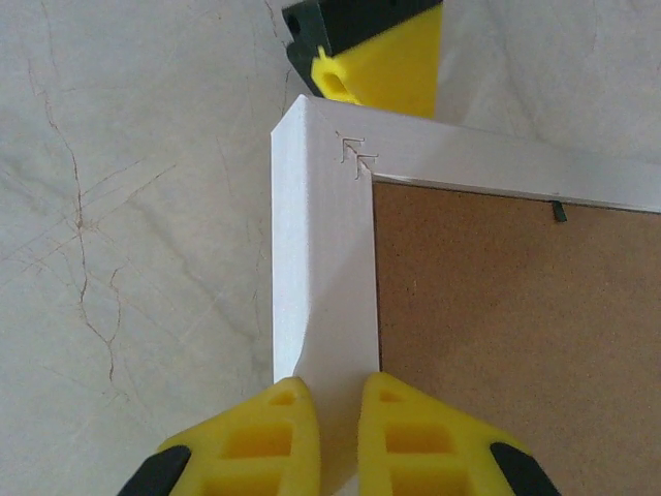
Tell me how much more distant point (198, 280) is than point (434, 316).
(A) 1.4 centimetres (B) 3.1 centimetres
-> (B) 3.1 centimetres
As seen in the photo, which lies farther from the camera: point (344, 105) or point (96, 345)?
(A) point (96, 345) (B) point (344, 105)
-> (A) point (96, 345)
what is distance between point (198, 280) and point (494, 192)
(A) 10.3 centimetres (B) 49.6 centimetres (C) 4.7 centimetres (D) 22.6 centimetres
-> (A) 10.3 centimetres
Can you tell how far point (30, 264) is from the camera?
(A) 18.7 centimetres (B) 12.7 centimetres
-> (B) 12.7 centimetres
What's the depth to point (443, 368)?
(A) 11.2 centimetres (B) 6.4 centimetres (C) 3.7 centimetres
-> (A) 11.2 centimetres
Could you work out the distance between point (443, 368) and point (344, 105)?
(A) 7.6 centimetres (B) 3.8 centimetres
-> (A) 7.6 centimetres
